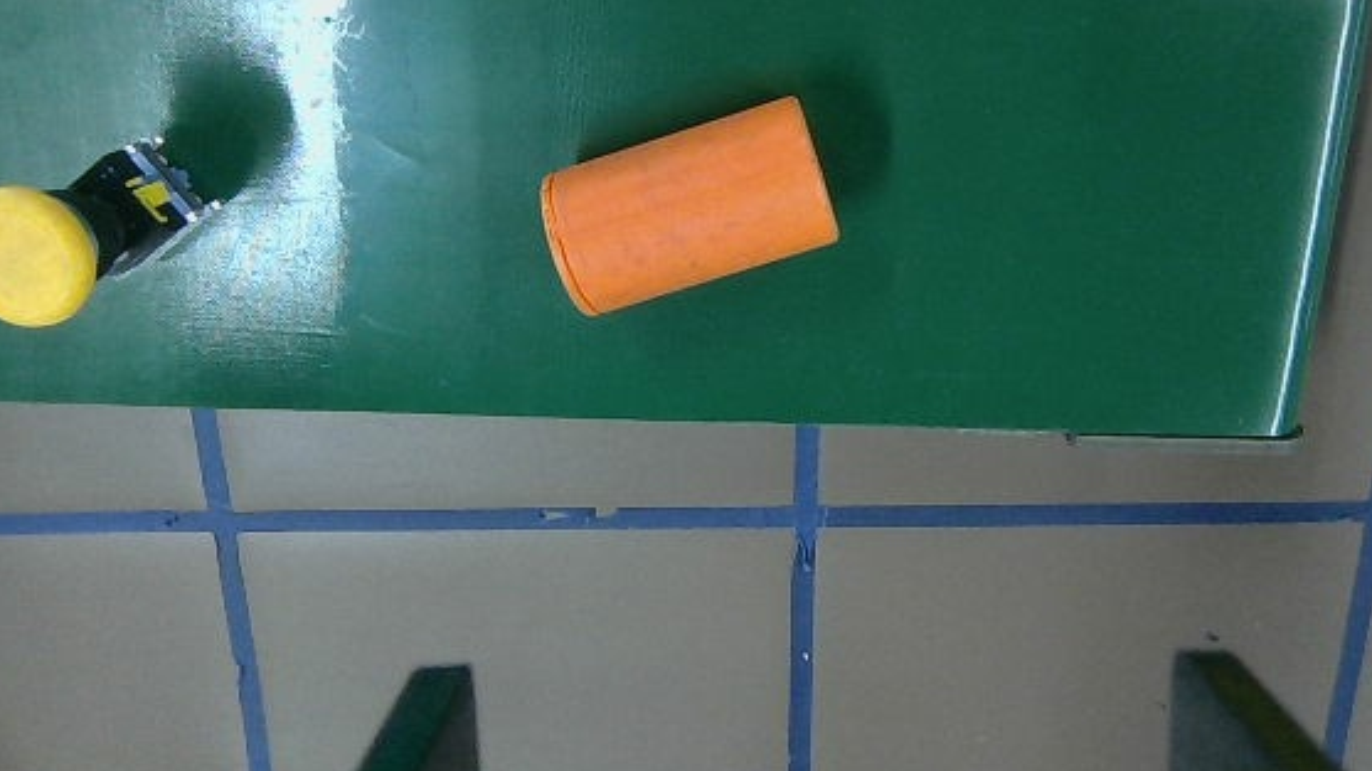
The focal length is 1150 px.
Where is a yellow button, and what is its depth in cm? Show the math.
Position in the image: (23, 252)
Endpoints: (24, 188), (24, 326)
Size in pixels = 326 - 188 = 138 px
Real size: about 3.8 cm
Depth = focal length * real size / size in pixels = 1150 * 3.8 / 138 = 31.7 cm
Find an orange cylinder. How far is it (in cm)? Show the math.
Position in the image: (718, 198)
Endpoints: (553, 250), (819, 167)
Size in pixels = sqrt((819 - 553)^2 + (250 - 167)^2) = 279 px
Real size: about 8.2 cm
Depth = focal length * real size / size in pixels = 1150 * 8.2 / 279 = 33.8 cm
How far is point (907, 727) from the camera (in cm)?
51.1
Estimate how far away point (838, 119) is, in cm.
35.8
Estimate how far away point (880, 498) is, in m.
0.48
